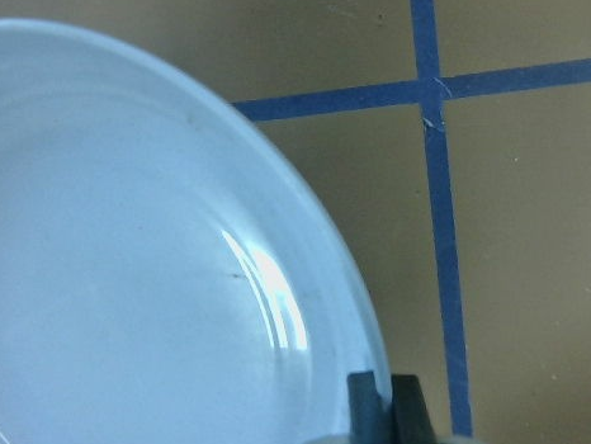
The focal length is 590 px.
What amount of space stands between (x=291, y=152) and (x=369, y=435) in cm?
16.5

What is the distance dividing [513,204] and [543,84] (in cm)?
5.5

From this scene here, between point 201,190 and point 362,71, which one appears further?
point 362,71

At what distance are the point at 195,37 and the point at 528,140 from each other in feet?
0.512

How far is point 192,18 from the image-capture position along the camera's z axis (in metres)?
0.264

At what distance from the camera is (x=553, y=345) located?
27.2 centimetres

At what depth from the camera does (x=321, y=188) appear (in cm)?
27.3

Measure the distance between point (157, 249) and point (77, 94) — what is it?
0.050 meters

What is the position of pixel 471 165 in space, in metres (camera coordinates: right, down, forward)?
(0.079, -0.025, 0.259)

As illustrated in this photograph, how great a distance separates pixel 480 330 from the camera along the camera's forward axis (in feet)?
0.905

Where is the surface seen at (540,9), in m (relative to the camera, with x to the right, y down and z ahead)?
(0.104, -0.091, 0.238)

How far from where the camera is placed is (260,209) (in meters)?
0.170

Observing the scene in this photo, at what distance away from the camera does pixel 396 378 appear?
15.5 cm

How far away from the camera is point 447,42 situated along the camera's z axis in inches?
9.77

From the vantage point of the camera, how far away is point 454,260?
0.886 ft

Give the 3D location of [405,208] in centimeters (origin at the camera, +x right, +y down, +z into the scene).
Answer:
(5.1, -0.6, 26.8)

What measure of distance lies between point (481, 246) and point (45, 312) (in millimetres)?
181

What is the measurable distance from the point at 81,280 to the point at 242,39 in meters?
0.131

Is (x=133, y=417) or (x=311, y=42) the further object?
(x=311, y=42)

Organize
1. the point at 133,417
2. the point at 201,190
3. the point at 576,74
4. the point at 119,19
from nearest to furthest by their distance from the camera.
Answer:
1. the point at 201,190
2. the point at 133,417
3. the point at 576,74
4. the point at 119,19

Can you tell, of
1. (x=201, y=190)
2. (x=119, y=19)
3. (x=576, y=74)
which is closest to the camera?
(x=201, y=190)

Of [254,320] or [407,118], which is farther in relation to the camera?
[407,118]

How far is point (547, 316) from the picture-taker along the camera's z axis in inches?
10.58
